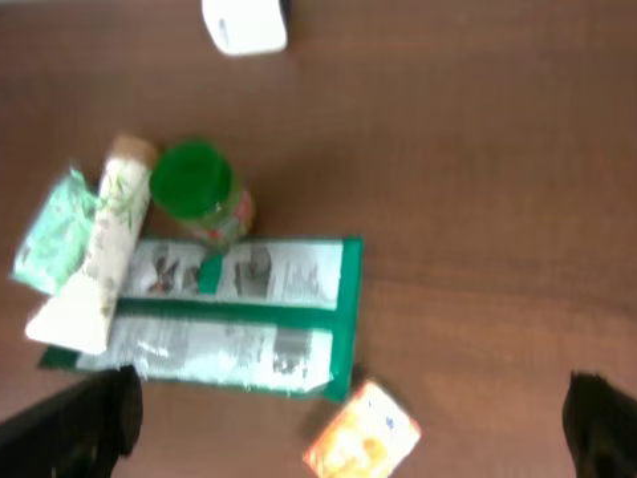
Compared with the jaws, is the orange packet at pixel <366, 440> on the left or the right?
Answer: right
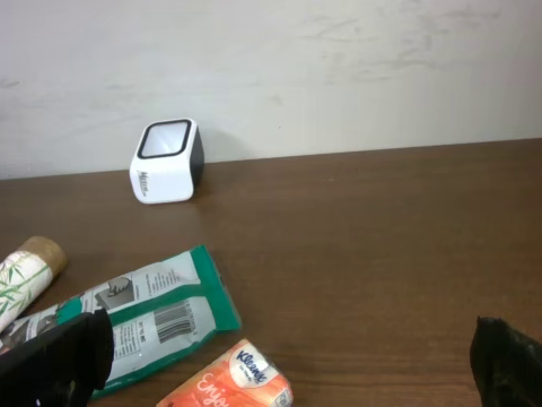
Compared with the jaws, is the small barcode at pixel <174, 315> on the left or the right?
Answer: left
